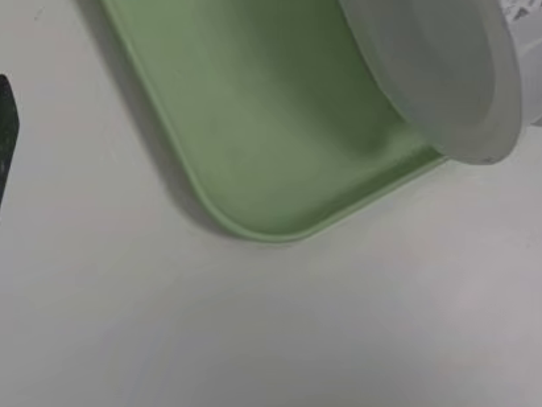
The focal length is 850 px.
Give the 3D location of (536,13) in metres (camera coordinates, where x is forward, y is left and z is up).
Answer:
(0.249, -0.079, 0.056)

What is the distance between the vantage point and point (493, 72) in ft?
0.868

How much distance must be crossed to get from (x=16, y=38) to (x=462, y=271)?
19.8 cm

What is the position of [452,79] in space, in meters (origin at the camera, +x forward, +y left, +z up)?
(0.291, -0.063, 0.043)

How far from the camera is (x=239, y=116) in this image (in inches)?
12.89

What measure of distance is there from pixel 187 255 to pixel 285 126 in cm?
6.3

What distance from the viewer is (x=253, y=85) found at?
32.9 cm

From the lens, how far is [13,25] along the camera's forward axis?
308 millimetres

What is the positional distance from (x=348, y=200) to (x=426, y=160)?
0.123 ft

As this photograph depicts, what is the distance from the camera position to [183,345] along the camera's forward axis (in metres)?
0.321

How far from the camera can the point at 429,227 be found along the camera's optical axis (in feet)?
1.143

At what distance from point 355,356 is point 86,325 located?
10.5 cm

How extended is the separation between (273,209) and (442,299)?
0.080 metres

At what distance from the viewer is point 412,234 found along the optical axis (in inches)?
13.64

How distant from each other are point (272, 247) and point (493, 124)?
0.099m

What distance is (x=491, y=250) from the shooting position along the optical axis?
1.167ft

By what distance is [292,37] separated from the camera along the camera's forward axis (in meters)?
0.334

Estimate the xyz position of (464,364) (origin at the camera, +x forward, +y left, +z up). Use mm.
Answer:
(351, -79, -64)
